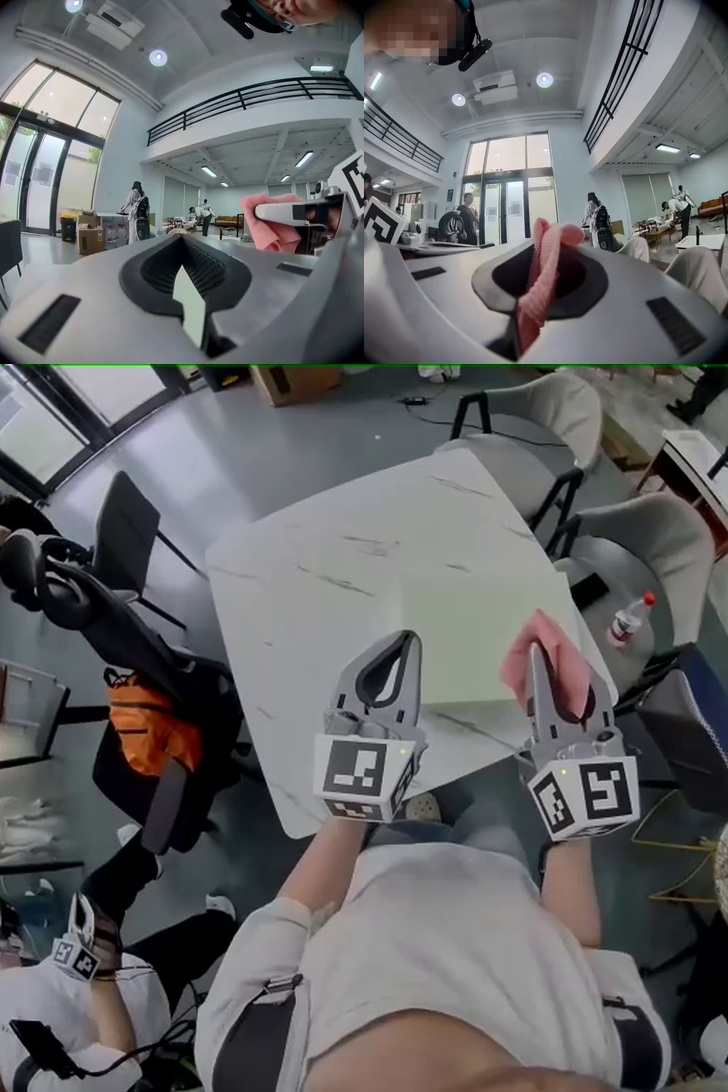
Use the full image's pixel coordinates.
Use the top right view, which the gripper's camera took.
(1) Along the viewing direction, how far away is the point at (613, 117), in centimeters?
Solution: About 205.3 centimeters
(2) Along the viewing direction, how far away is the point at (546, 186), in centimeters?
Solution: About 361.4 centimeters
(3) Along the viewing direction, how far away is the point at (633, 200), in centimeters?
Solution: About 322.2 centimeters
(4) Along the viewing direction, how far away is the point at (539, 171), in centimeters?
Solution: About 374.8 centimeters
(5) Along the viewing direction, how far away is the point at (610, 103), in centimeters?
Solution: About 200.3 centimeters
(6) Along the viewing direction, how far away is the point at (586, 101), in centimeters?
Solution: About 333.2 centimeters
